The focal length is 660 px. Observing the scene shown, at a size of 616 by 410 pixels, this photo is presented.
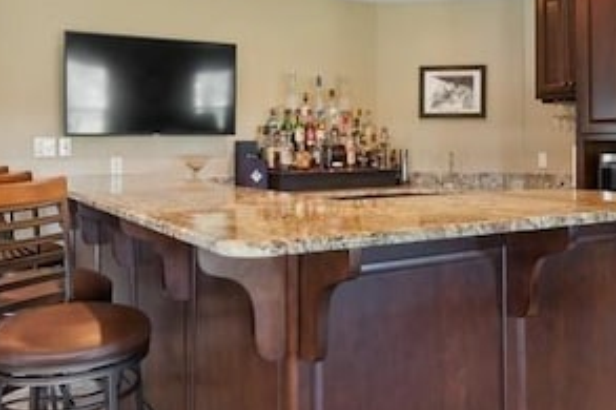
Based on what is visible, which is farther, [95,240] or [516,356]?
[95,240]

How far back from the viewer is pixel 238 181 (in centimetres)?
483

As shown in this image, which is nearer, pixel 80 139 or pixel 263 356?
pixel 263 356

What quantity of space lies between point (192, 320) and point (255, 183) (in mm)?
2547

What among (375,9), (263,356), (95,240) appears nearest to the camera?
(263,356)

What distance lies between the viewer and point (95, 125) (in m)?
4.29

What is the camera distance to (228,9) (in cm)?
476

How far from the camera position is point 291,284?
1.58 m

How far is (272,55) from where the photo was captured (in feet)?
16.4

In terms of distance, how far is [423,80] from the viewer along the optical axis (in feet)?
17.9

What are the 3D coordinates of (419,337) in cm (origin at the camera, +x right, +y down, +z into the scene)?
(31, 36, 188)

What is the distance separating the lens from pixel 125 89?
4337mm

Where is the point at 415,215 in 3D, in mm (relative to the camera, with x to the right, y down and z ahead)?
(297, 23, 1814)

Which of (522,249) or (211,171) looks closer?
(522,249)

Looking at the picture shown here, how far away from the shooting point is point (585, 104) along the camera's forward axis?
3898mm

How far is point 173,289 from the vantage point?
2102 mm

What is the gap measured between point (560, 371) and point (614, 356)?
0.29 meters

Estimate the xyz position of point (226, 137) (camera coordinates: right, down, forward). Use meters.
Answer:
(-0.60, -0.51, 4.84)

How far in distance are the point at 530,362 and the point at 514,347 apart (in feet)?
0.32

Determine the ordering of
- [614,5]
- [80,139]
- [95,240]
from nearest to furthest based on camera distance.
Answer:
[95,240], [614,5], [80,139]

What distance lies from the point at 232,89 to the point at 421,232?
3.40 meters

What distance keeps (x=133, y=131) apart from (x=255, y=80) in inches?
40.4

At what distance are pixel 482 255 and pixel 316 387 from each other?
24.9 inches
